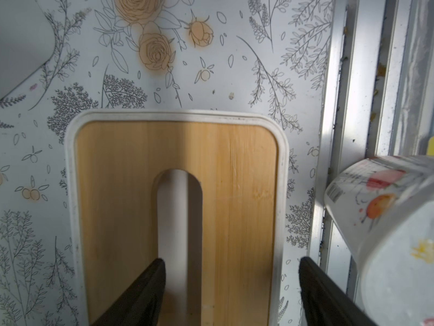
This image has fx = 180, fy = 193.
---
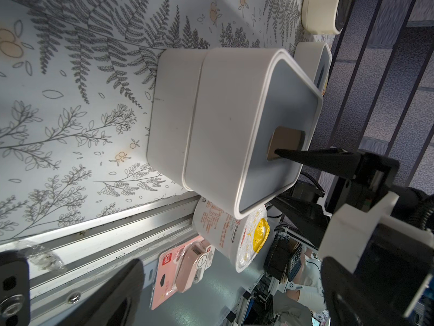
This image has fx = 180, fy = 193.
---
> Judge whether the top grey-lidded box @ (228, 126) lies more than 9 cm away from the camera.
yes
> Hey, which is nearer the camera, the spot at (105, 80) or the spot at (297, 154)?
the spot at (105, 80)
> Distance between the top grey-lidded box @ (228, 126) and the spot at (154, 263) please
approximately 22.8 cm
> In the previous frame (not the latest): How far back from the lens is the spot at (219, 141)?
approximately 9.5 cm
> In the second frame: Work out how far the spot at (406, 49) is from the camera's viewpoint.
approximately 55.7 cm
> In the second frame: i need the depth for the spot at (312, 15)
approximately 35.7 cm
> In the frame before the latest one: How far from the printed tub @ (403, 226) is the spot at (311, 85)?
approximately 11.6 cm
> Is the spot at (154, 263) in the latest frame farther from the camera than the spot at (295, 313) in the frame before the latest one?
yes
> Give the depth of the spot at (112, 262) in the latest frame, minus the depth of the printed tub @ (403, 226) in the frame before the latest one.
15.4 cm
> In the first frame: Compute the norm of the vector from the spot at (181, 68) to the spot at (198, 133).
approximately 8.4 cm
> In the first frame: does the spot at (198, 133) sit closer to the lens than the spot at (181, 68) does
yes
